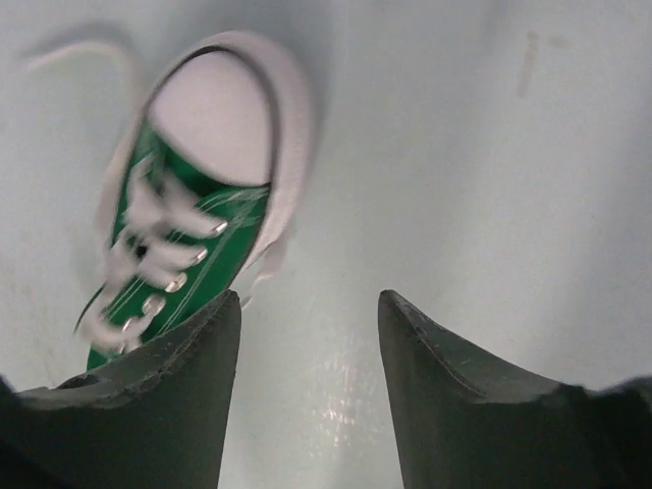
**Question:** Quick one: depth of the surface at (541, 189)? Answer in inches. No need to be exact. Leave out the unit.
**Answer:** 8

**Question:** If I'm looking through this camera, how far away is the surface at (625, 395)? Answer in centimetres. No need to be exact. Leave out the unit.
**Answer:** 4

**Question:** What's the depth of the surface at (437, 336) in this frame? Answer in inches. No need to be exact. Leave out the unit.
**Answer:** 4

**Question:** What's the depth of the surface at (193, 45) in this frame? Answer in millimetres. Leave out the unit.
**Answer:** 225

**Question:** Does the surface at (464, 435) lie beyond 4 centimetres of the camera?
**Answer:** yep

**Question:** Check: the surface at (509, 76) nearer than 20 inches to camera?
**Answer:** yep

